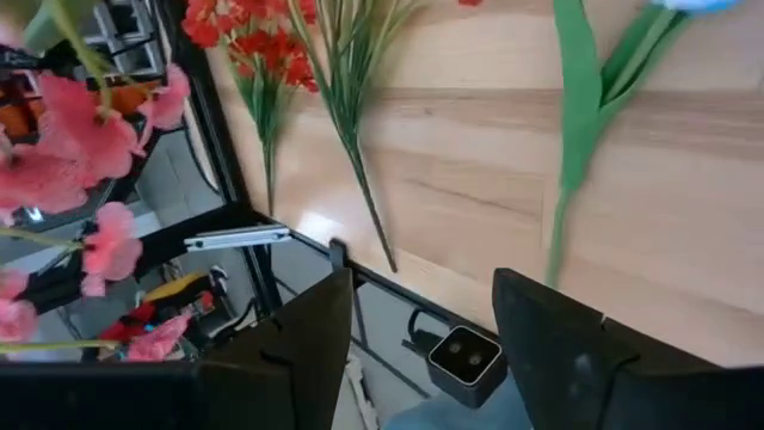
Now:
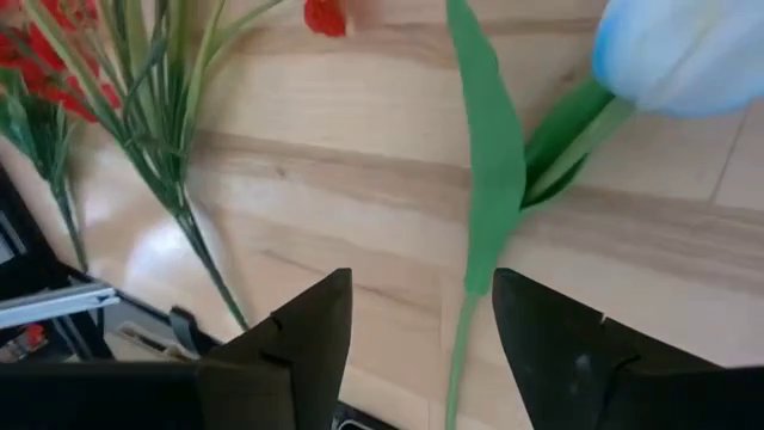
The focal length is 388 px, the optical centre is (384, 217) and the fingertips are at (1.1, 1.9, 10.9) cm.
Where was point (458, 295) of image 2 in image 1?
[555, 195]
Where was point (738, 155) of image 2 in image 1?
out of view
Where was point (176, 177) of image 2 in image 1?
[353, 123]
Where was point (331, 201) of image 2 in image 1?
[462, 130]
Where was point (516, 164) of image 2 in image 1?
[596, 73]
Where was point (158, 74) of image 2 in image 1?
[353, 48]
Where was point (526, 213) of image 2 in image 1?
[603, 114]
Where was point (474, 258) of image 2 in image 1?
[567, 161]
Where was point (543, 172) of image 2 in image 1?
[616, 79]
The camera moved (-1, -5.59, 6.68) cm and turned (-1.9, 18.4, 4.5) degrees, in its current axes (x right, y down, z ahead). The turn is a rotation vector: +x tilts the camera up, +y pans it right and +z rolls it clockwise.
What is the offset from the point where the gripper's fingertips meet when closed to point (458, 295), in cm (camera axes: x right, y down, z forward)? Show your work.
In image 1: (555, 195)
Lens distortion: small
Without the rotation = (555, 195) rotated by (1.9, -18.4, -4.5) degrees = (418, 177)
Disparity in y = 177 - 295 = -118 px
Pixels from centre = 177 - 217 = -40 px
Depth = (focal length · move down - pixels from centre · move ahead) / disparity = (388 · (-5.59) - (-40) · 6.68) / (-118) = (-2168.92 - (-267.2)) / (-118) = -1901.72 / (-118) = 16.1 cm
Right of the camera = (x - centre x) · depth / focal length = (458 - 384) · 16.1 / 388 = 3.1 cm
Down from the camera = (y - centre y) · depth / focal length = (295 - 217) · 16.1 / 388 = 3.2 cm
Offset = (right, down, depth) - fingertips = (3.1, 3.2, 16.1) - (1.1, 1.9, 10.9) = (2.0, 1.3, 5.2) cm
Would closing now pinch that exact spot? no
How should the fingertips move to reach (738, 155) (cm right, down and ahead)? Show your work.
In image 1: out of view, so can't triangulate
Depth by eye ≈ 9.7 cm
Right of the camera = (x - centre x) · depth / focal length = (738 - 384) · 9.7 / 388 = 8.8 cm
Down from the camera = (y - centre y) · depth / focal length = (155 - 217) · 9.7 / 388 = -1.6 cm
Offset = (right, down, depth) - fingertips = (8.8, -1.6, 9.7) - (1.1, 1.9, 10.9) = (7.7, -3.5, -1.2) cm
Would closing now pinch that exact spot? no
